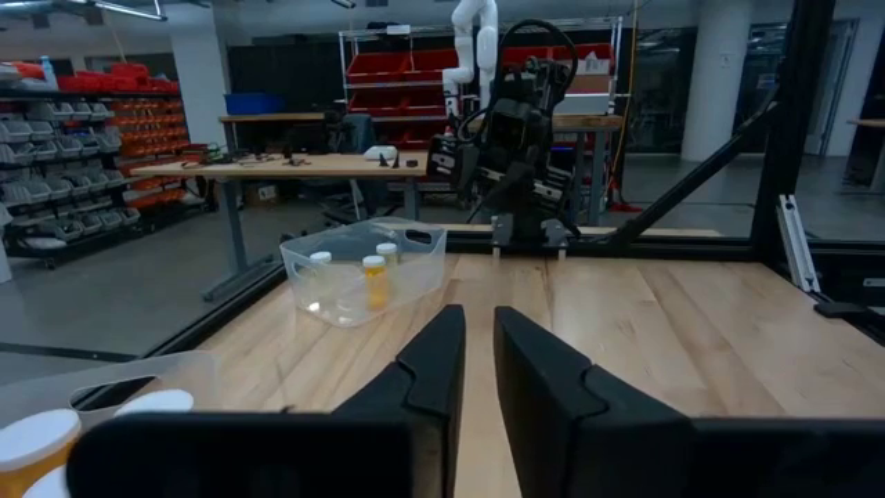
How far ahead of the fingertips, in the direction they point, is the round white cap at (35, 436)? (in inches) about 4.2 in
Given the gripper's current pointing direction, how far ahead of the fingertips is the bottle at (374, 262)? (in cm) about 41.5 cm
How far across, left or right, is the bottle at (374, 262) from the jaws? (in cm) left: 9.9 cm
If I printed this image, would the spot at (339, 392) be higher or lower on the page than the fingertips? lower
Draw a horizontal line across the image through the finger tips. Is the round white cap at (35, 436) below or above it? below
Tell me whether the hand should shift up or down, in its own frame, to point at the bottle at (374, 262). down
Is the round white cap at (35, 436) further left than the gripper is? yes
